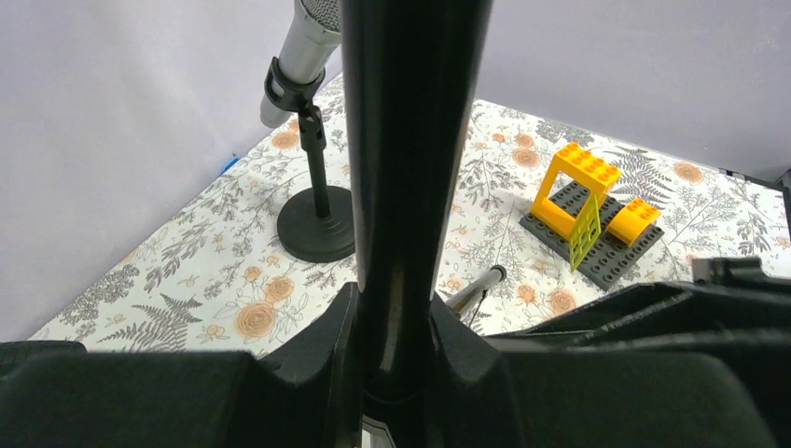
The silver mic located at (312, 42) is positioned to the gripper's left.
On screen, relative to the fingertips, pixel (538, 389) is lower.
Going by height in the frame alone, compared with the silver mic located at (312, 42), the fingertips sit lower.
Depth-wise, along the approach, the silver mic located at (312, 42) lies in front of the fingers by 19 centimeters.
